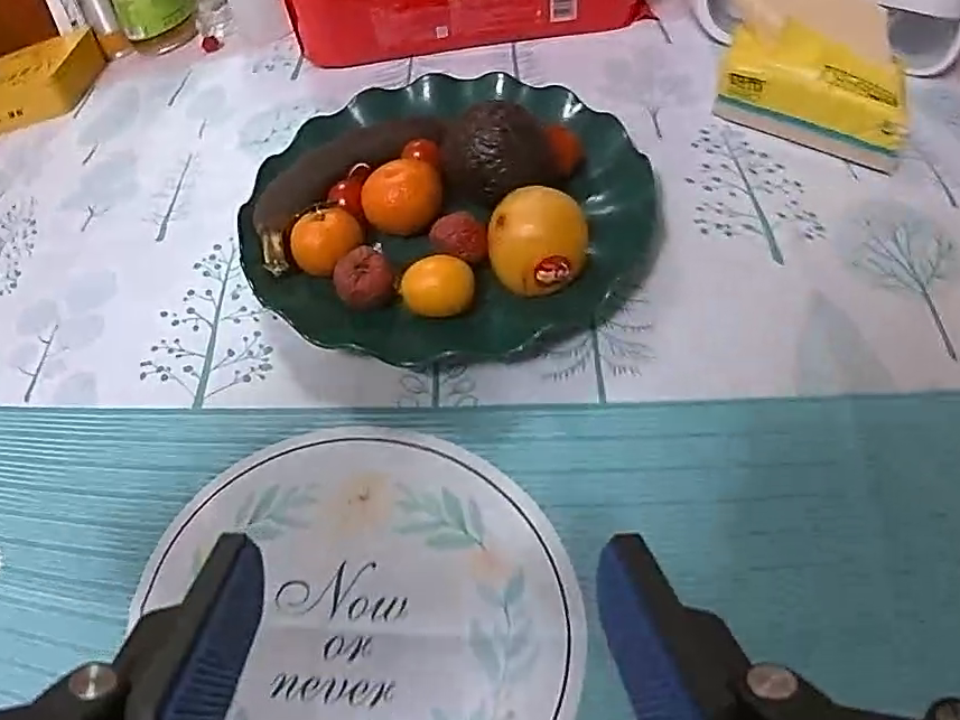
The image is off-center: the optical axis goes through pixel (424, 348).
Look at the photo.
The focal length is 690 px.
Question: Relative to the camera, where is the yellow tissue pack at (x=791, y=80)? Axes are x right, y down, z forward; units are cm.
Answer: (23.4, -18.6, 36.9)

